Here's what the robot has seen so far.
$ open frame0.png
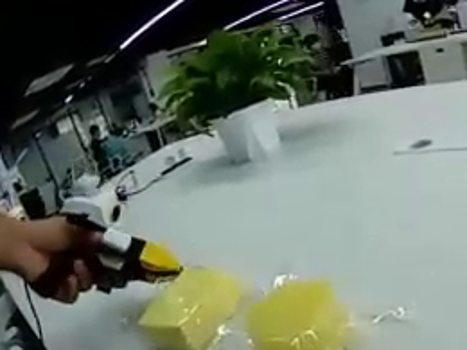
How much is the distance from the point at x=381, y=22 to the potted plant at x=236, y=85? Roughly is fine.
approximately 204 inches
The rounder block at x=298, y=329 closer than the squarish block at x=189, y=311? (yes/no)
yes
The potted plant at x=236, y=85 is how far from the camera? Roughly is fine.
approximately 33 inches
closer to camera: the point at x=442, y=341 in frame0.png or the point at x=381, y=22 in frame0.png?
the point at x=442, y=341 in frame0.png
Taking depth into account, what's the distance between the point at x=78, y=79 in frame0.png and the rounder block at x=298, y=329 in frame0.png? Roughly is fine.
approximately 269 inches
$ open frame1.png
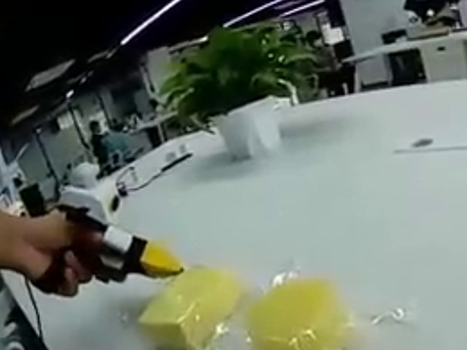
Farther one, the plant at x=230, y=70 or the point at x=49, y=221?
the plant at x=230, y=70
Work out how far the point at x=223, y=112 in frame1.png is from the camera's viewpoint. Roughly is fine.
approximately 35 inches
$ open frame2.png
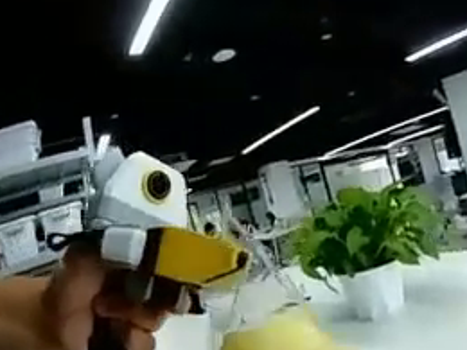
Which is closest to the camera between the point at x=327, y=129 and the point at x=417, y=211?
the point at x=417, y=211
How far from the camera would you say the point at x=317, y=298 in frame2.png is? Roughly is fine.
approximately 46 inches
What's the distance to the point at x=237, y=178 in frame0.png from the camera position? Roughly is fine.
approximately 33 inches
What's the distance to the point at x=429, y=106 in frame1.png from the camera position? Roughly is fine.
approximately 31 inches
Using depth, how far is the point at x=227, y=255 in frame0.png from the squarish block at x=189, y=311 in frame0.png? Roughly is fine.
approximately 6 inches
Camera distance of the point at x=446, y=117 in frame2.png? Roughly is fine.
approximately 210 inches
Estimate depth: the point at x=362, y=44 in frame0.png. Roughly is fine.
approximately 213 inches
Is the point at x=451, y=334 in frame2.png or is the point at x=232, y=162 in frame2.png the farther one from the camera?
the point at x=232, y=162 in frame2.png
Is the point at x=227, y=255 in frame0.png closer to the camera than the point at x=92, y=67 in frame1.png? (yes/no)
yes
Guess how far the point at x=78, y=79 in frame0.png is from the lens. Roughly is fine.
approximately 243 inches
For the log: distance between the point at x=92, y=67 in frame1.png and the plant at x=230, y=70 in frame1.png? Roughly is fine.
approximately 243 inches
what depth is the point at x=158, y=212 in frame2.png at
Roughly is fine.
approximately 11 inches
